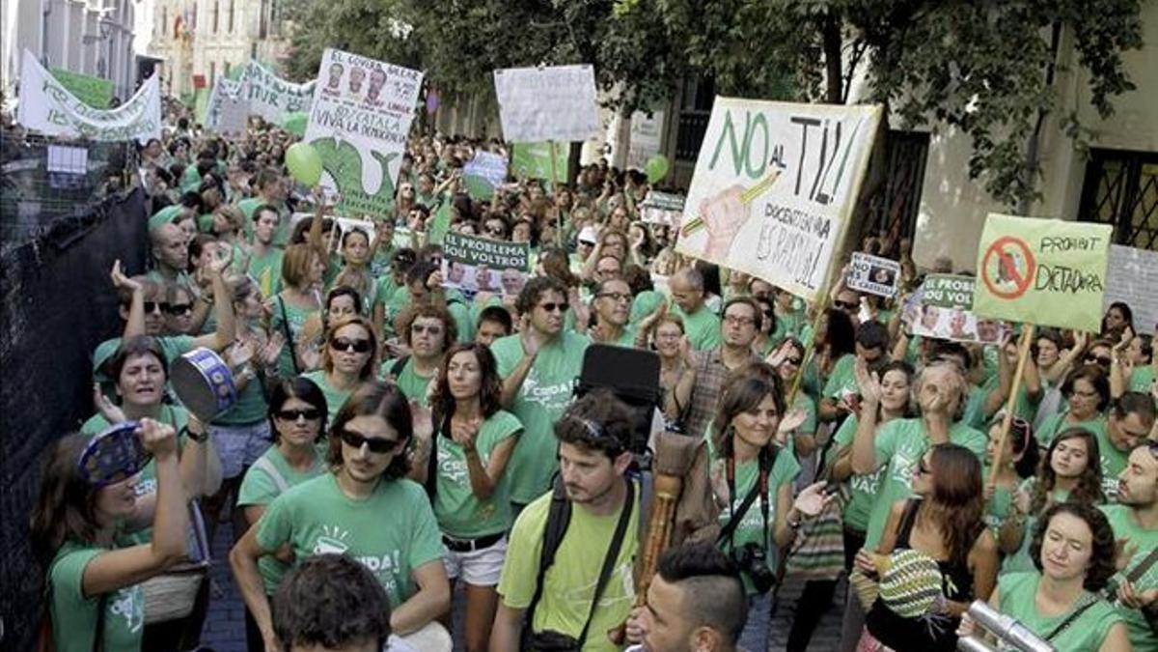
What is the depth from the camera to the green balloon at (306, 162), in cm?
1009.4
